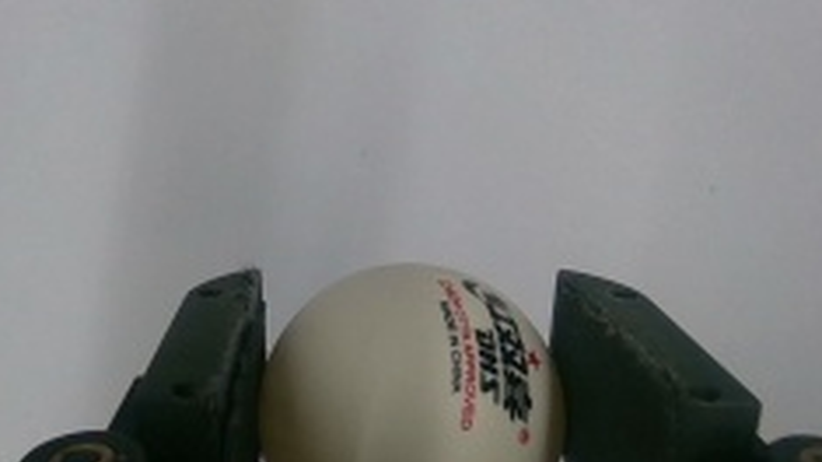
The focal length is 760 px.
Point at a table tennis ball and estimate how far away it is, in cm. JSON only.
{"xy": [411, 407], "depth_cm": 7.5}
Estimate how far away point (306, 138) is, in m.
0.306
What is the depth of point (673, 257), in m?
0.272
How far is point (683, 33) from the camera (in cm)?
27.2
